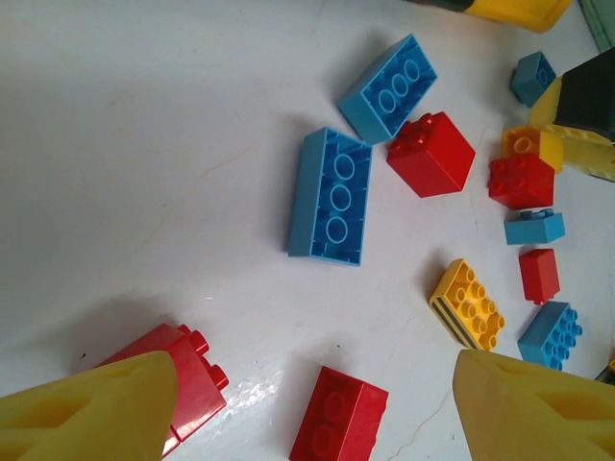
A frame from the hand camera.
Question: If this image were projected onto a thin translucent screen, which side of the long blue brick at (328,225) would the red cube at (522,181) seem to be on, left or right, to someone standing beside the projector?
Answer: right

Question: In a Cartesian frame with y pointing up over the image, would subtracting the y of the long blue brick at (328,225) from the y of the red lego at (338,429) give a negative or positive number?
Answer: negative

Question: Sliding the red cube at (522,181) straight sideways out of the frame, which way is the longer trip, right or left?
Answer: left

